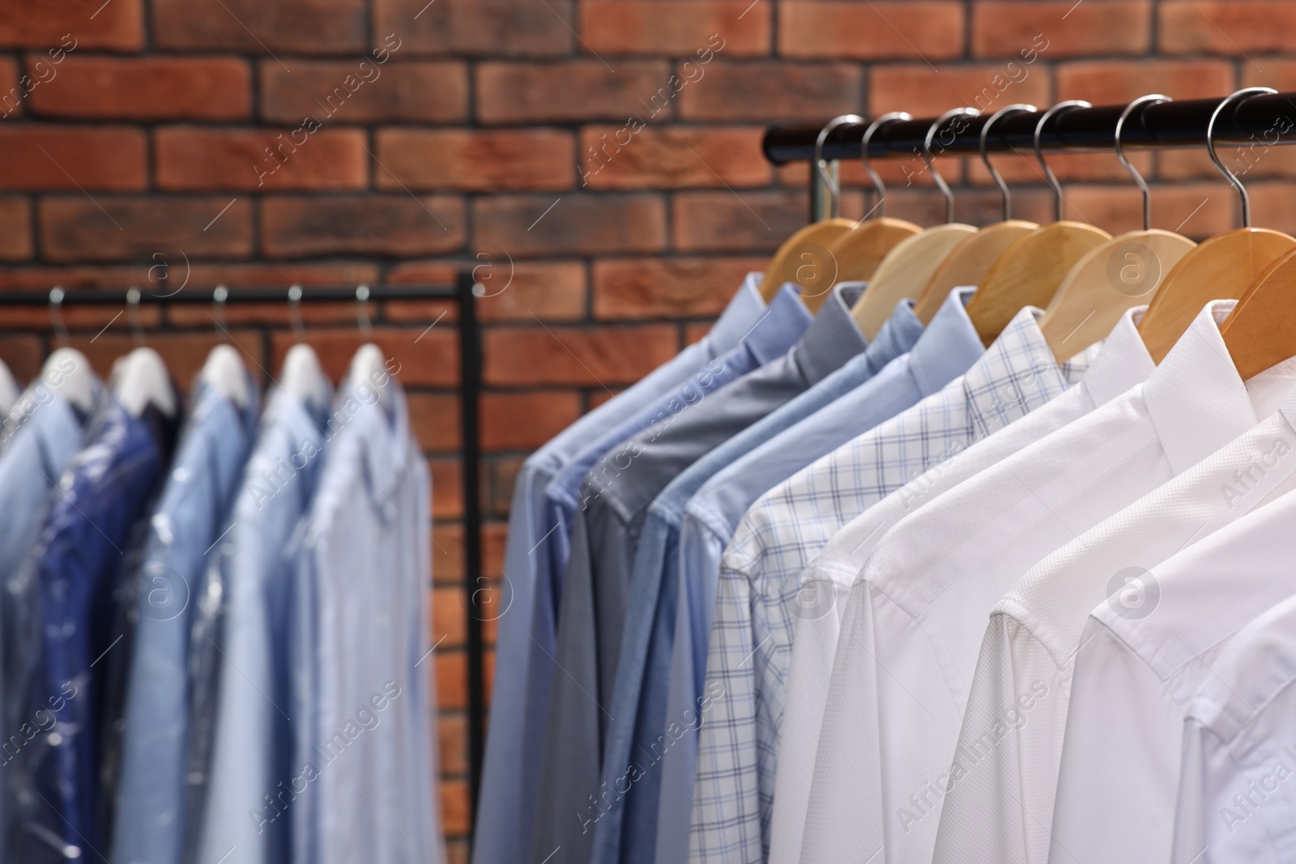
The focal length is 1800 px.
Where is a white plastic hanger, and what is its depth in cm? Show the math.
Pixel: (142, 372)
Edges: (129, 291), (148, 406)
Apparent size = √((148 − 129)² + (406 − 291)²) = 117 px
Actual size ≈ 8.5 cm
Depth = focal length × actual size ÷ apparent size = 1800 × 8.5 ÷ 117 = 130.8 cm
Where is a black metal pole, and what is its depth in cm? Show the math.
Pixel: (471, 516)
Edges: (466, 267), (475, 827)
Apparent size = √((475 − 466)² + (827 − 267)²) = 560 px
Actual size ≈ 45.7 cm
Depth = focal length × actual size ÷ apparent size = 1800 × 45.7 ÷ 560 = 146.9 cm
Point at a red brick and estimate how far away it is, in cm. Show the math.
Pixel: (144, 88)
Edges: (36, 88), (250, 88)
Apparent size = 250 − 36 = 214 px
Actual size ≈ 19.0 cm
Depth = focal length × actual size ÷ apparent size = 1800 × 19.0 ÷ 214 = 159.8 cm
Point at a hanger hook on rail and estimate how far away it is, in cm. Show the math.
Pixel: (1216, 158)
Edges: (1231, 93), (1243, 227)
Apparent size = √((1243 − 1231)² + (227 − 93)²) = 135 px
Actual size ≈ 7.5 cm
Depth = focal length × actual size ÷ apparent size = 1800 × 7.5 ÷ 135 = 100.0 cm
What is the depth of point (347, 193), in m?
1.63
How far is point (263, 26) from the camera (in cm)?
158.7
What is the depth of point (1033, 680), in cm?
87.7
